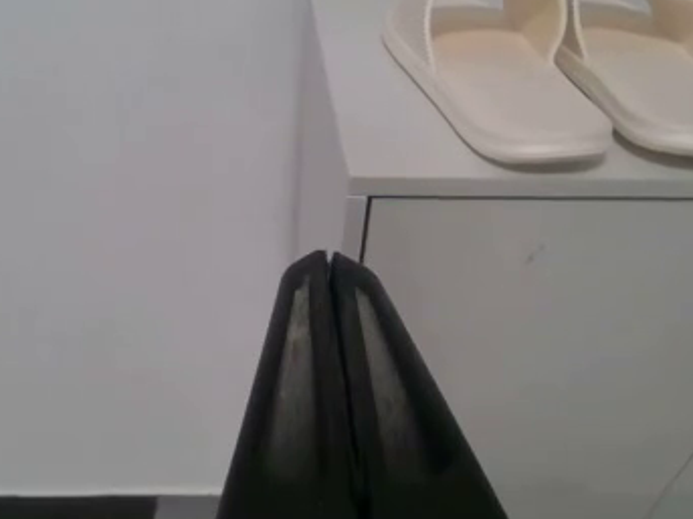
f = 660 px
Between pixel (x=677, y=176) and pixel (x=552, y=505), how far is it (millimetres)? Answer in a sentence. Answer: As the crow flies, pixel (x=552, y=505) to pixel (x=677, y=176) is 236 millimetres.
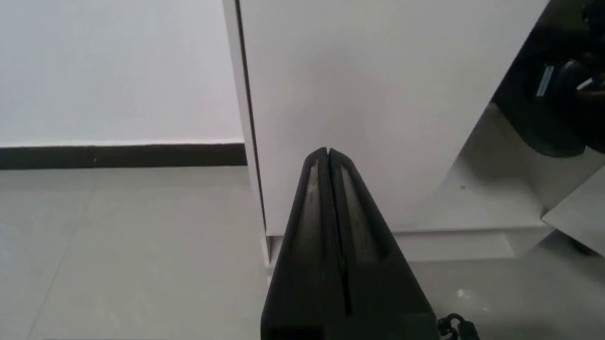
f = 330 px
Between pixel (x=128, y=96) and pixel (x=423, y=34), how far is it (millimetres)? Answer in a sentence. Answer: As the crow flies, pixel (x=423, y=34) to pixel (x=128, y=96) is 468 millimetres.
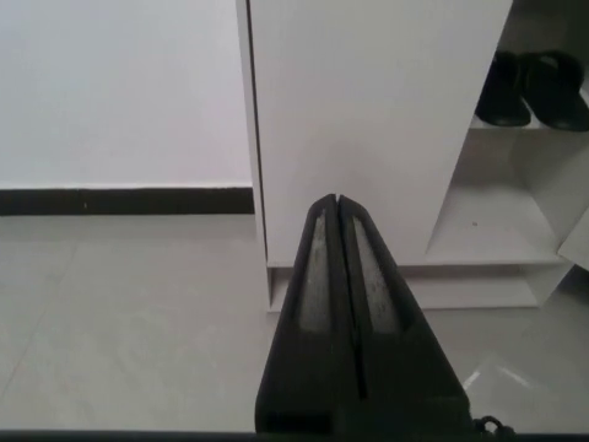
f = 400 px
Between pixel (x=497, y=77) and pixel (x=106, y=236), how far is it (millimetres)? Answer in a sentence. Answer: As the crow flies, pixel (x=106, y=236) to pixel (x=497, y=77) is 653 millimetres.
